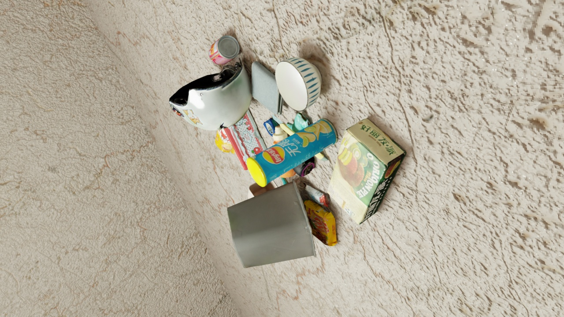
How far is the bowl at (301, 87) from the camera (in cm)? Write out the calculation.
Endpoints: (298, 57), (298, 111)
True span ≈ 11.8 cm
Span in pixels = 111 − 57 = 54 px
Focal length ≈ 400 px
Depth = focal length × true span / span in pixels = 400 × 11.8 / 54 = 87.4 cm
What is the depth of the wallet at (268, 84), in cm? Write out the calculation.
Endpoints: (255, 61), (274, 113)
True span ≈ 14.7 cm
Span in pixels = √((274 − 255)² + (113 − 61)²) = 55 px
Depth = focal length × true span / span in pixels = 400 × 14.7 / 55 = 106.9 cm
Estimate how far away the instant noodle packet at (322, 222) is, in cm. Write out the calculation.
Endpoints: (317, 203), (329, 246)
True span ≈ 13.0 cm
Span in pixels = √((329 − 317)² + (246 − 203)²) = 45 px
Depth = focal length × true span / span in pixels = 400 × 13.0 / 45 = 115.6 cm
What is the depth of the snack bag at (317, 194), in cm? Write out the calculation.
Endpoints: (305, 189), (329, 202)
True span ≈ 7.8 cm
Span in pixels = √((329 − 305)² + (202 − 189)²) = 27 px
Depth = focal length × true span / span in pixels = 400 × 7.8 / 27 = 115.6 cm
